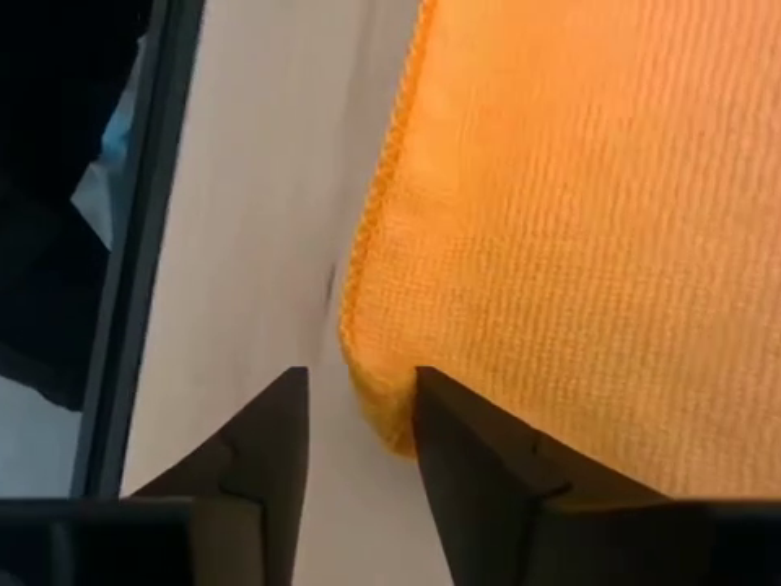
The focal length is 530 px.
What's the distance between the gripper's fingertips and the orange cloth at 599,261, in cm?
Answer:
approx 4.9 cm
